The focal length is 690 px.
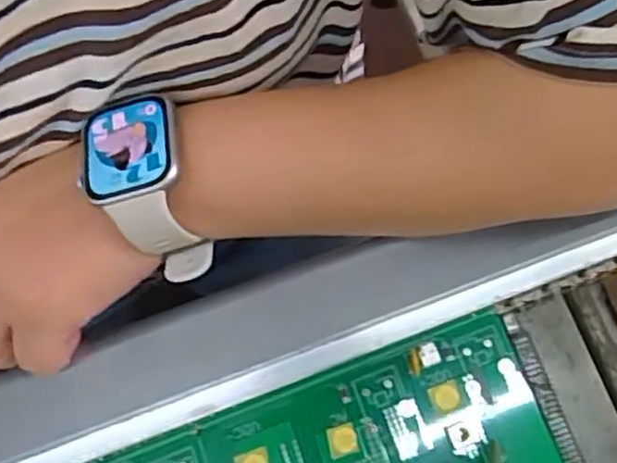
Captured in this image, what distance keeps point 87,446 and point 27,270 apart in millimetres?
84

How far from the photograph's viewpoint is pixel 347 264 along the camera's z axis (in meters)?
0.315

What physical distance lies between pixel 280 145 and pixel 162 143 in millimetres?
47

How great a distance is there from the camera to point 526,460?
0.952ft

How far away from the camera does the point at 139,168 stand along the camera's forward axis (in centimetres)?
26.3

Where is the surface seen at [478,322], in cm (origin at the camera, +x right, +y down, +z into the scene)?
(7.8, 4.2, 31.1)

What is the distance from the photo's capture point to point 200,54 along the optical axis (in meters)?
0.272

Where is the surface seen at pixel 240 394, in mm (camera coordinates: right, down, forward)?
(-28, 70, 307)

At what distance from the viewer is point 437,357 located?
0.994ft

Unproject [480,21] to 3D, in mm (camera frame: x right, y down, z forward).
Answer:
(66, -80, 256)

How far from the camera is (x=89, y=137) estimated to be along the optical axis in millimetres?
274

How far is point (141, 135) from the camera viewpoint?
269 millimetres

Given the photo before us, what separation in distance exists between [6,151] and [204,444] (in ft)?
0.465

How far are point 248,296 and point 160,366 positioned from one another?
4.6 cm

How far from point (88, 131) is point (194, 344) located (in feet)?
0.317

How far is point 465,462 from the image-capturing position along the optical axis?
29.4 centimetres

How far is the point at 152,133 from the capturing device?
0.877 ft
